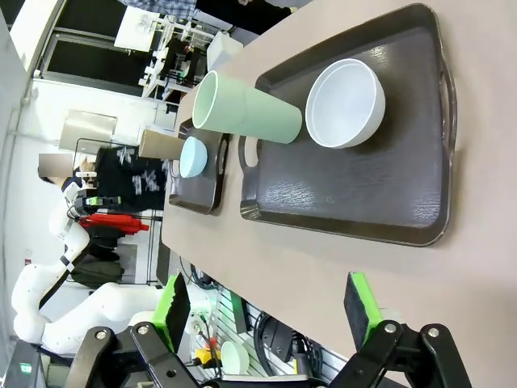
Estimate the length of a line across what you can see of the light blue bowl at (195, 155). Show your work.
Physical span: about 10.2 cm
Opposite edges: (191, 176), (196, 138)
Span in the image = sqrt((196 - 191)^2 + (176 - 138)^2) = 38 px
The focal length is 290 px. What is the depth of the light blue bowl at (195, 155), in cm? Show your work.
Depth = focal length * physical span / span in the image = 290 * 10.2 / 38 = 77.8 cm
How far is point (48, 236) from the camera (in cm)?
345.5
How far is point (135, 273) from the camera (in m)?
4.171
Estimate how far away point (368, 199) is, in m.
0.346
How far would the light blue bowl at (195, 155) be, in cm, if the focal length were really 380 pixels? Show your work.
Depth = focal length * physical span / span in the image = 380 * 10.2 / 38 = 102.0 cm
